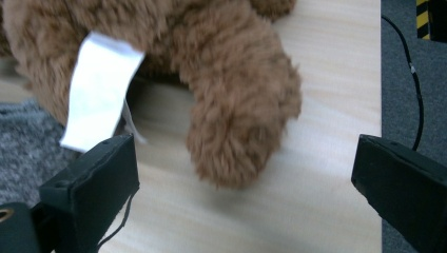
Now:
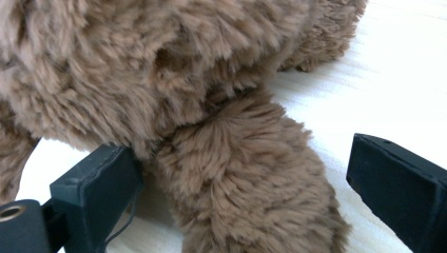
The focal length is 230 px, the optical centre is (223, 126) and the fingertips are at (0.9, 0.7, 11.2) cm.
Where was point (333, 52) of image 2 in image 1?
[286, 3]
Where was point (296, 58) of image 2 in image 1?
[260, 4]
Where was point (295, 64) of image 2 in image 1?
[261, 11]
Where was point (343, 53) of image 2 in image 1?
[293, 6]
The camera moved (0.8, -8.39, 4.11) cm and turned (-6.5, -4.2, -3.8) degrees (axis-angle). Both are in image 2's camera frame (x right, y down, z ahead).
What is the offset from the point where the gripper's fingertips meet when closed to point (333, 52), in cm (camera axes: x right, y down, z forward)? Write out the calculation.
In image 1: (286, 3)
Lens distortion: small
Without the rotation = (286, 3) rotated by (6.5, 4.2, 3.8) degrees = (320, -31)
Disparity in y = -31 − 52 = -83 px
Pixels from centre = -31 − 126 = -157 px
Depth = (focal length × move down − pixels from centre × move ahead) / disparity = (230 × (-8.39) − (-157) × 4.11) / (-83) = (-1929.7 − (-645.27)) / (-83) = -1284.43 / (-83) = 15.5 cm
Right of the camera = (x − centre x) × depth / focal length = (333 − 223) × 15.5 / 230 = 7.4 cm
Down from the camera = (y − centre y) × depth / focal length = (52 − 126) × 15.5 / 230 = -5.0 cm
From the fingertips = (right, down, depth) − fingertips = (7.4, -5.0, 15.5) − (0.9, 0.7, 11.2) = (6.5, -5.7, 4.3) cm
Is that point where the fingertips would close? no
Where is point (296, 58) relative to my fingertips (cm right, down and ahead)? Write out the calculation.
In image 1: (260, 4)
Lens distortion: small
Without the rotation = (260, 4) rotated by (6.5, 4.2, 3.8) degrees = (291, -31)
Disparity in y = -31 − 58 = -89 px
Pixels from centre = -31 − 126 = -157 px
Depth = (focal length × move down − pixels from centre × move ahead) / disparity = (230 × (-8.39) − (-157) × 4.11) / (-89) = (-1929.7 − (-645.27)) / (-89) = -1284.43 / (-89) = 14.4 cm
Right of the camera = (x − centre x) × depth / focal length = (296 − 223) × 14.4 / 230 = 4.6 cm
Down from the camera = (y − centre y) × depth / focal length = (58 − 126) × 14.4 / 230 = -4.3 cm
From the fingertips = (right, down, depth) − fingertips = (4.6, -4.3, 14.4) − (0.9, 0.7, 11.2) = (3.7, -5.0, 3.2) cm
Is that point where the fingertips would close? no
